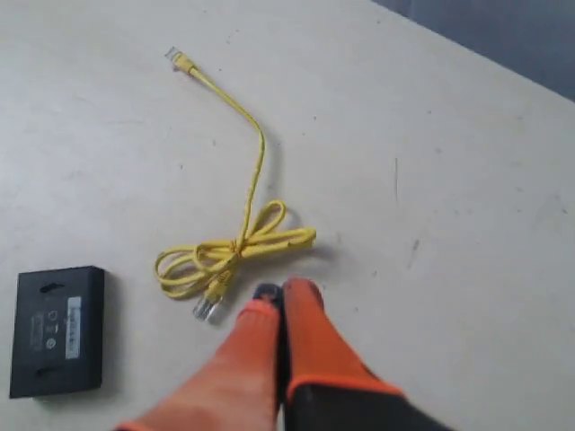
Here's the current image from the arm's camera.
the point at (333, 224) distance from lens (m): 0.336
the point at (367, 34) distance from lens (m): 0.382
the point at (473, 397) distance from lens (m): 0.299
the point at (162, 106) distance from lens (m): 0.371
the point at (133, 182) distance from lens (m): 0.354
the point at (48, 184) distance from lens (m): 0.357
